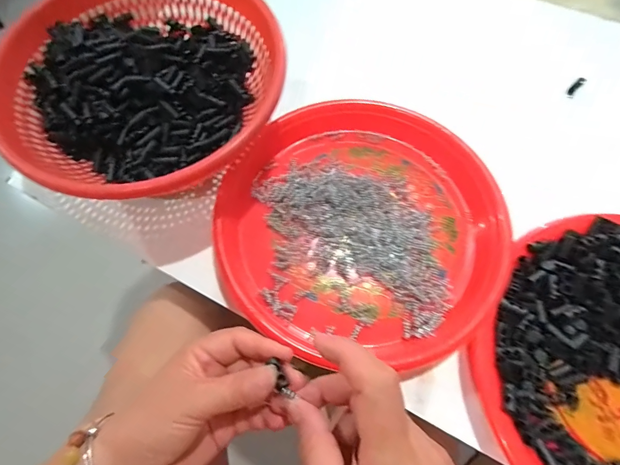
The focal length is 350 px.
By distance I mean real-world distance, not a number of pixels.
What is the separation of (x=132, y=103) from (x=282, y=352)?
0.269 meters

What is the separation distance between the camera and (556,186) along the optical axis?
1.958ft

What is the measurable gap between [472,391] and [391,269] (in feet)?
0.366

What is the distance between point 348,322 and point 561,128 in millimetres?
477

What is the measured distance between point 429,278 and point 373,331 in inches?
2.71

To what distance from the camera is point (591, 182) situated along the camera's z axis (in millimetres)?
573

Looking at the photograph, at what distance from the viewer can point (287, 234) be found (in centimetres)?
33.3

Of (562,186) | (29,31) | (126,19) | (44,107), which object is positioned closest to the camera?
(29,31)

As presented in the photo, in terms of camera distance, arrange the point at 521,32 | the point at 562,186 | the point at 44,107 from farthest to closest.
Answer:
the point at 562,186 > the point at 521,32 > the point at 44,107

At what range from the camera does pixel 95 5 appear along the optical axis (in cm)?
34.6

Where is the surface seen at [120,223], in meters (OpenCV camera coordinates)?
(-0.194, -0.009, 0.346)

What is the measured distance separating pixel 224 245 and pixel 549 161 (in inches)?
20.99

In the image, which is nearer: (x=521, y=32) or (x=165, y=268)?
(x=165, y=268)

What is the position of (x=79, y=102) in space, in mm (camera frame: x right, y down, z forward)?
(-220, -124, 314)

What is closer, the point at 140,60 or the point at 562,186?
the point at 140,60

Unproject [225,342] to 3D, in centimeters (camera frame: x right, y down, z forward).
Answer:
(-5.8, 7.4, 23.6)

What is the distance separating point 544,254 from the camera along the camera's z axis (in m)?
0.317

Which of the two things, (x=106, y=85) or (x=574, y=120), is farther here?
(x=574, y=120)

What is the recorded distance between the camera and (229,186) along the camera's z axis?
0.333 metres

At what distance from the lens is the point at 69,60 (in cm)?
30.4

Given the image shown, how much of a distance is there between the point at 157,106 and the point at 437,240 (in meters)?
0.297

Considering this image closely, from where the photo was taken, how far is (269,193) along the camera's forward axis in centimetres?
34.7

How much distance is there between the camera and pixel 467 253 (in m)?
0.342
